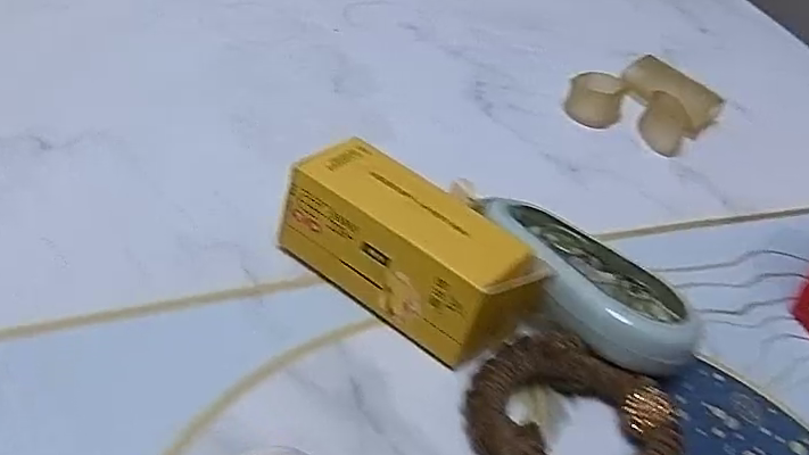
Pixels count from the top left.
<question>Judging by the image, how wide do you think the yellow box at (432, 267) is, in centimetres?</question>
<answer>4.1 centimetres</answer>
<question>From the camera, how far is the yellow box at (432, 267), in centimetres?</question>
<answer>23.6 centimetres</answer>
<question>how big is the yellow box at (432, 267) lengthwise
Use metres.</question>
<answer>0.081 metres</answer>
